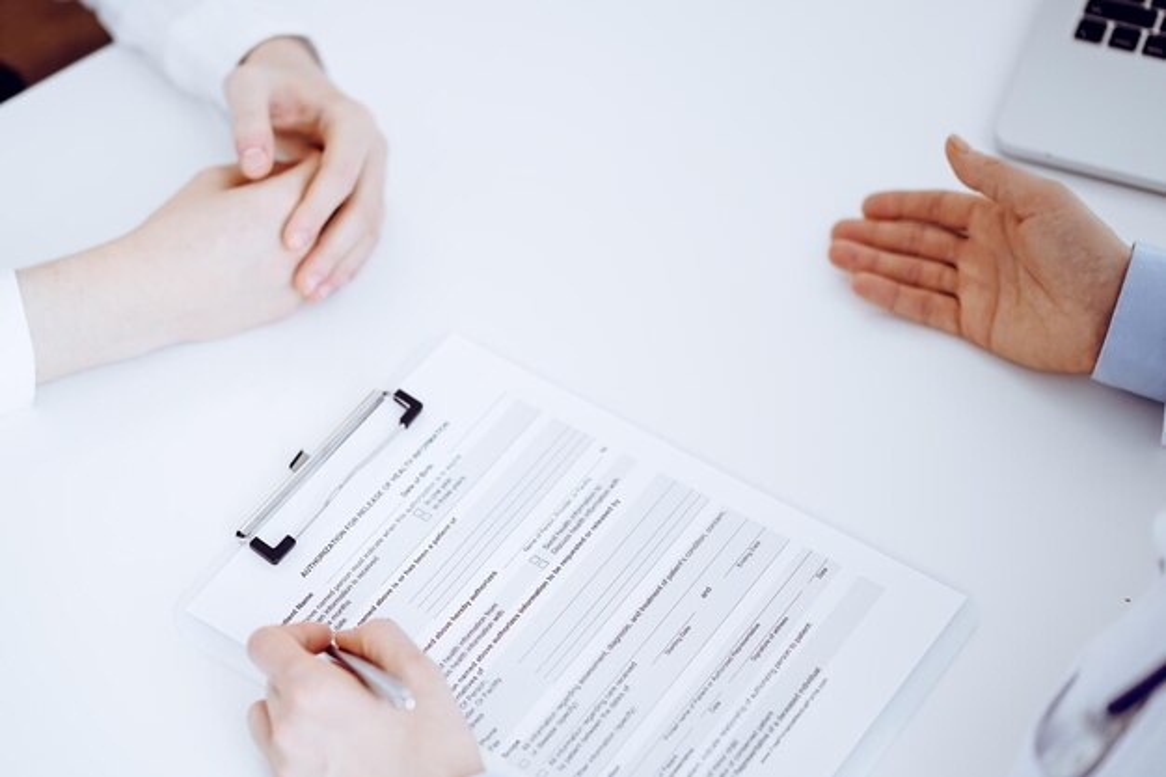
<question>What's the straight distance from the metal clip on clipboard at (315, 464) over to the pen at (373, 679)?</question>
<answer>about 6.0 inches</answer>
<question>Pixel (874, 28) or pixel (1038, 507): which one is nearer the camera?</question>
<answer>pixel (1038, 507)</answer>
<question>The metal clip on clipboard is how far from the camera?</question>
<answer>about 41.4 inches</answer>
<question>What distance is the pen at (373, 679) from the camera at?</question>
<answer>about 37.4 inches</answer>
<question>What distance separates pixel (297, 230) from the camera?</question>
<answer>about 44.4 inches</answer>
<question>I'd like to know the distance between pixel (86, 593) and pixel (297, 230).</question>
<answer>about 9.9 inches</answer>
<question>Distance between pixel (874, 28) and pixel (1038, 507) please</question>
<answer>about 15.3 inches</answer>
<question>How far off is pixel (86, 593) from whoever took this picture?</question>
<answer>about 40.2 inches</answer>
